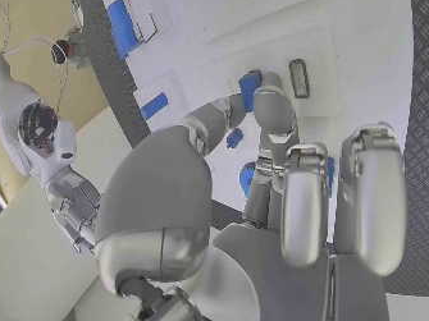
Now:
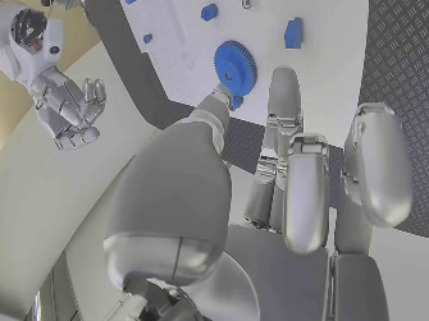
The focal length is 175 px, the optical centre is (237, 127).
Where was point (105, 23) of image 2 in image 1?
[119, 107]
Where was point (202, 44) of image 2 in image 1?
[227, 160]
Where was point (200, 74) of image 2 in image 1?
[223, 182]
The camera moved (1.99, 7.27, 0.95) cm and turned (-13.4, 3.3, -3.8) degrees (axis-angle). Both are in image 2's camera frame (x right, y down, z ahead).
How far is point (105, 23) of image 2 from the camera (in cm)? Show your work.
In image 1: (119, 107)
Lens distortion: too large to triangulate
Estimated depth ≈ 39.0 cm
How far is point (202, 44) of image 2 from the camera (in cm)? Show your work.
In image 1: (227, 160)
Lens distortion: too large to triangulate
Estimated depth ≈ 23.2 cm
